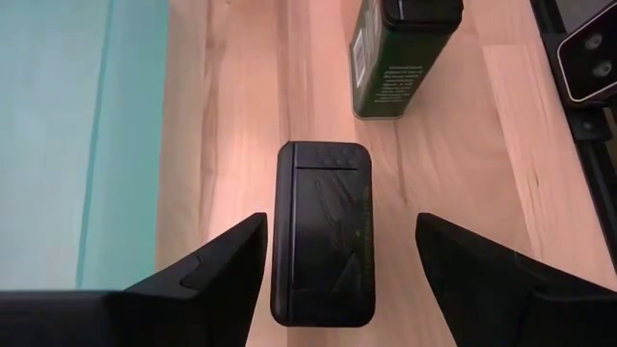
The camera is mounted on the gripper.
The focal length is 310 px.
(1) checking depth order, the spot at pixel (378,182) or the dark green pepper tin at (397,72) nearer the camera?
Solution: the dark green pepper tin at (397,72)
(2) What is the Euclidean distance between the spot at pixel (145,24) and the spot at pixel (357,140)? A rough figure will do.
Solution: approximately 17 centimeters
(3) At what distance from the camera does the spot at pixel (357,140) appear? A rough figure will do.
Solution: approximately 19 centimeters
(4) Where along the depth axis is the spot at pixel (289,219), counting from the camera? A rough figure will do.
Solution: approximately 10 centimeters
